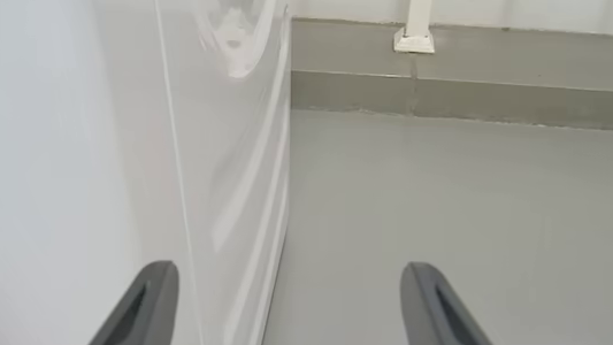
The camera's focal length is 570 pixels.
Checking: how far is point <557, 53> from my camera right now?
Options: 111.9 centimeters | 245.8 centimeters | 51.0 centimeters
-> 111.9 centimeters
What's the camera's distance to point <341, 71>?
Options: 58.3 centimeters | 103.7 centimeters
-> 103.7 centimeters
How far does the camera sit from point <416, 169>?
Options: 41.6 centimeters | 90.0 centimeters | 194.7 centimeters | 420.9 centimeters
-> 90.0 centimeters
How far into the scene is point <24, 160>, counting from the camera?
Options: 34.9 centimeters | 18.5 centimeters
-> 18.5 centimeters
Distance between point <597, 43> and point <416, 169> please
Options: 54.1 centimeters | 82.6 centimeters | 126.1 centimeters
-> 54.1 centimeters
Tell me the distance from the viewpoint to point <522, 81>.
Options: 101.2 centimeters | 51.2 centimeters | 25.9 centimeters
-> 101.2 centimeters
